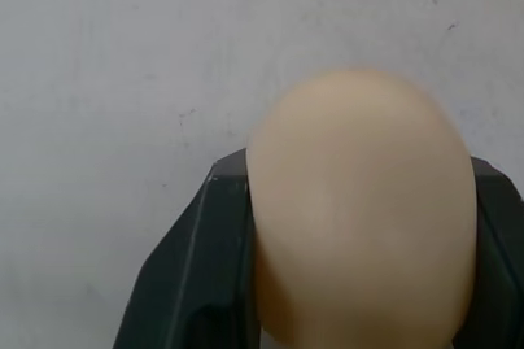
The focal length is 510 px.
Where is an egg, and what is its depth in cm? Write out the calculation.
Position in the image: (362, 184)
Edge pixels: (257, 236), (475, 222)
Size in pixels = √((475 − 257)² + (236 − 222)²) = 218 px
Actual size ≈ 3.0 cm
Depth = focal length × actual size ÷ size in pixels = 510 × 3.0 ÷ 218 = 7.0 cm
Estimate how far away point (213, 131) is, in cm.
10.9
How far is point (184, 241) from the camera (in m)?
0.067
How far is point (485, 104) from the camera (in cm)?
11.0
